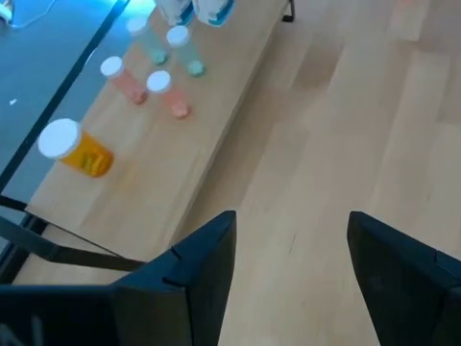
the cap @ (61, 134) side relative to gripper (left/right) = left
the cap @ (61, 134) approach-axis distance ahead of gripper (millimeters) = 220
